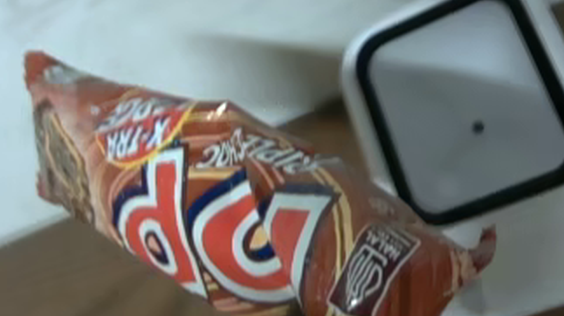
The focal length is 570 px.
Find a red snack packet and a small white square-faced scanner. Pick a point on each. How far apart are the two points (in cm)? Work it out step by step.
Red snack packet: at (269, 229), depth ≈ 8.3 cm
Small white square-faced scanner: at (479, 126), depth ≈ 21.0 cm
Gap across the image ≈ 6.2 cm
Depth gap = 21.0 - 8.3 = 12.7 cm
Distance = √(gap across the image² + depth gap²) = √(6.2² + 12.7²) = 14.1 cm
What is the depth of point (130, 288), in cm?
34.5
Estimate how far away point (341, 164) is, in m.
0.091
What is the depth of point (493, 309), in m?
0.226
